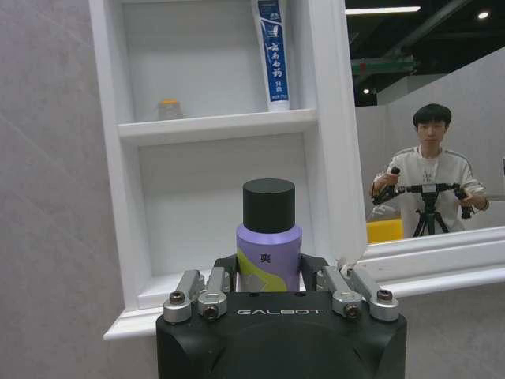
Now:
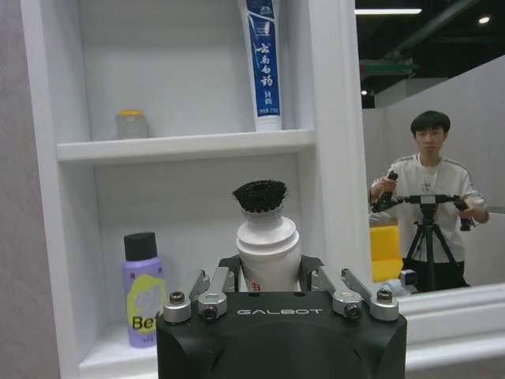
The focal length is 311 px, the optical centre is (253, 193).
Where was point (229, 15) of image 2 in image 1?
[244, 21]
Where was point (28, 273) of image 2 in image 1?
[87, 235]
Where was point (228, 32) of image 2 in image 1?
[244, 35]
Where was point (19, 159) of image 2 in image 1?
[78, 142]
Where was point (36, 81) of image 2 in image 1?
[103, 77]
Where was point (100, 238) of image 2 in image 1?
[144, 205]
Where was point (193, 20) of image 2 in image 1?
[216, 26]
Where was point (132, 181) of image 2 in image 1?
[168, 159]
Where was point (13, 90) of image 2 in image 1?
[72, 87]
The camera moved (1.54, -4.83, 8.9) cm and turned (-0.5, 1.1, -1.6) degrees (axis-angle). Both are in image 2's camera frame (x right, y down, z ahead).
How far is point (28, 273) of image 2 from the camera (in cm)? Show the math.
Match in image 1: (87, 235)
Lens distortion: small
Corrected for the turn = (87, 235) rotated by (0.5, -1.1, 1.6) degrees = (78, 228)
Disparity in x = 78 - 28 = 50 px
Pixels from centre = 78 - 253 = -175 px
Depth = (focal length * move right - pixels from centre * move ahead) / disparity = (311 * 1.54 - (-175) * 8.9) / 50 = (478.94 - (-1557.5)) / 50 = 2036.44 / 50 = 40.7 cm
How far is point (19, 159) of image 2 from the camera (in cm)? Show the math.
Match in image 1: (78, 142)
Lens distortion: small
Corrected for the turn = (78, 142) rotated by (0.5, -1.1, 1.6) degrees = (71, 134)
Disparity in x = 71 - 19 = 52 px
Pixels from centre = 71 - 253 = -182 px
Depth = (focal length * move right - pixels from centre * move ahead) / disparity = (311 * 1.54 - (-182) * 8.9) / 52 = (478.94 - (-1619.8)) / 52 = 2098.74 / 52 = 40.4 cm
